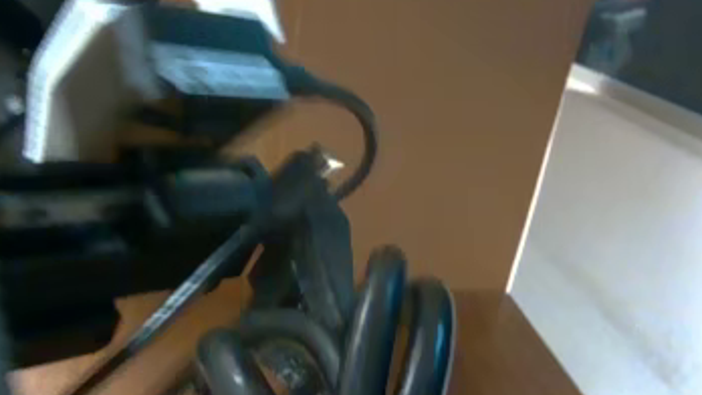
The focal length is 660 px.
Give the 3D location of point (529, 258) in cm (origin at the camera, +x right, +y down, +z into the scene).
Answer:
(29.6, 10.3, 107.5)

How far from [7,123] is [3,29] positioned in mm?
41

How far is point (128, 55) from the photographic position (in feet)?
0.484

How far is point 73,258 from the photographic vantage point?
0.634 ft

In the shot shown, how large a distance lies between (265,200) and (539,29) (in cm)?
83.1

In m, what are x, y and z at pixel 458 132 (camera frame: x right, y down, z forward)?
(0.165, -0.098, 1.000)

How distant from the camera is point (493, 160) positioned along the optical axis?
1.029m

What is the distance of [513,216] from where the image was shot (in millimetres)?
1080

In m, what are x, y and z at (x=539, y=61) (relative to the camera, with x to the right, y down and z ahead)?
(0.280, -0.200, 0.975)

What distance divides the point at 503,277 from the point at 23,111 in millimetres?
1004

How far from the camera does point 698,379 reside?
680mm

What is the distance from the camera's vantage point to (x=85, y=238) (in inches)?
7.70

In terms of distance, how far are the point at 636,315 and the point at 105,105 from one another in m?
0.773

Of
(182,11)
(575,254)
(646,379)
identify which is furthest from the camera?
(575,254)

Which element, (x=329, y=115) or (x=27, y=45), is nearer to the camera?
(x=27, y=45)

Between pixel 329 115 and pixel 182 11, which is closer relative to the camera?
pixel 182 11

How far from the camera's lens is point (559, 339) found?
95.8 cm

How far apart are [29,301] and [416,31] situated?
800 mm

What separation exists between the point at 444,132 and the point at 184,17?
86.5cm

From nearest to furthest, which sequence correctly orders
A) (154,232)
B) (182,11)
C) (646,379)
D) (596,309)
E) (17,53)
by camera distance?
(182,11) < (154,232) < (17,53) < (646,379) < (596,309)

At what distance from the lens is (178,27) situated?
0.489 feet

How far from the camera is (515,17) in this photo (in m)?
0.941
